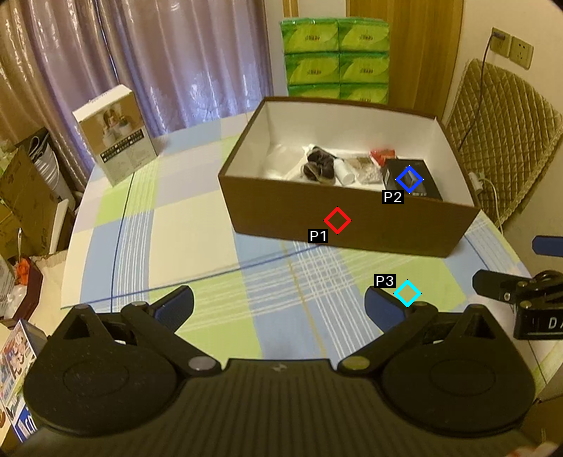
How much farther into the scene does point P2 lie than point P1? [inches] Point P2 is farther from the camera than point P1 by 2.4 inches.
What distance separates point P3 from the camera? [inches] From where the picture was taken, point P3 is about 12.9 inches away.
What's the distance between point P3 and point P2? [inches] The direct distance between point P3 and point P2 works out to 7.5 inches.
